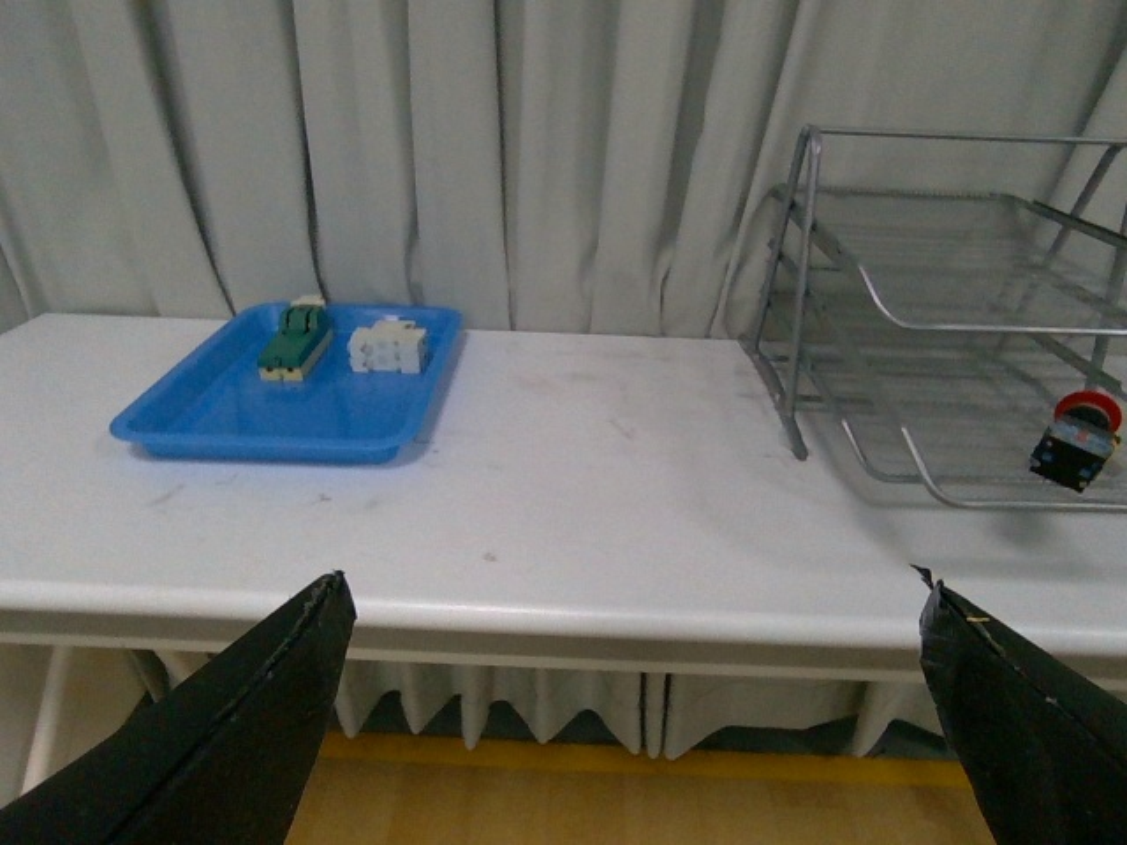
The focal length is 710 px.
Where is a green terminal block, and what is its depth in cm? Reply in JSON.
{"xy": [303, 338], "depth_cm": 74.6}
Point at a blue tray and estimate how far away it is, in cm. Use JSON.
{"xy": [208, 409], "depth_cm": 67.0}
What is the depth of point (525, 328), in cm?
84.3
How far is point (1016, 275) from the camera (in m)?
0.66
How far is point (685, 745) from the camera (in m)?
1.14
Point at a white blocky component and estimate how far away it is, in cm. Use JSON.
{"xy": [390, 344], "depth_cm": 73.3}
